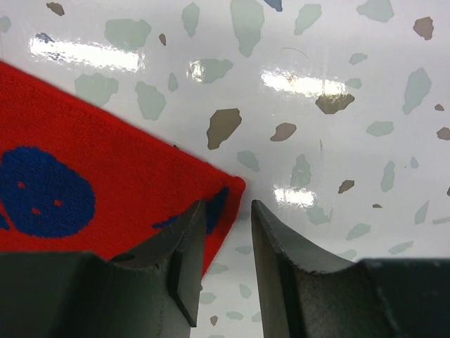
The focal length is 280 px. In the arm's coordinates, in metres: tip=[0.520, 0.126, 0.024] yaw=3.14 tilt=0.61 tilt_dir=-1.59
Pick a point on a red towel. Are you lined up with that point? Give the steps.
Red towel: pixel (91, 183)
Going straight down, the gripper lands at: (228, 201)
Error right in the picture ~ -0.076 m
Error up in the picture ~ 0.012 m
Picture right, in the arm's axes = (cos(yaw), sin(yaw)) = (cos(3.14), sin(3.14)) = (-1.000, 0.002)
Picture up, in the arm's axes = (-sin(yaw), cos(yaw)) = (-0.002, -1.000)
Move = error right * picture right + error up * picture up = -0.076 * (-1.000, 0.002) + 0.012 * (-0.002, -1.000) = (0.076, -0.012) m
Goal = tip + move = (0.520, 0.126) + (0.076, -0.012) = (0.596, 0.114) m
Length of the move = sqrt(0.076**2 + (-0.012)**2) = 0.077 m
Lined up (within 0.02 m)? 0.077 >= 0.02, so no
